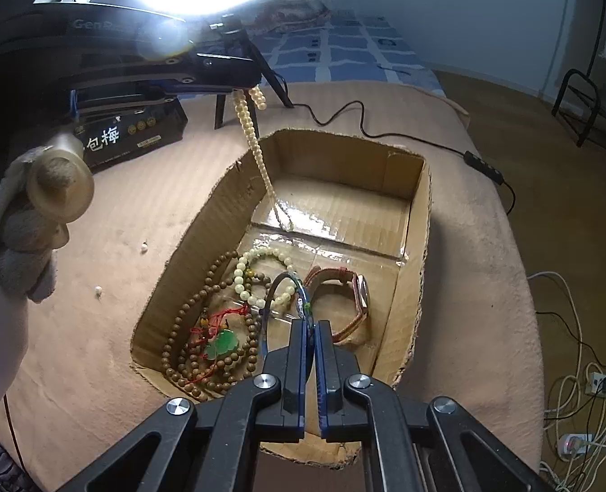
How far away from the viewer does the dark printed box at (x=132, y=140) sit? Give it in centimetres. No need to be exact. 39
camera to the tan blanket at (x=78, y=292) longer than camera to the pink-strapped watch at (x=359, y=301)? Yes
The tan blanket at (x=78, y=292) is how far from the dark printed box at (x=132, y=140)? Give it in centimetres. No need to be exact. 27
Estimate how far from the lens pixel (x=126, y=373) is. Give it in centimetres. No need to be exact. 21
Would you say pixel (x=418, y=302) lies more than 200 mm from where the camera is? No
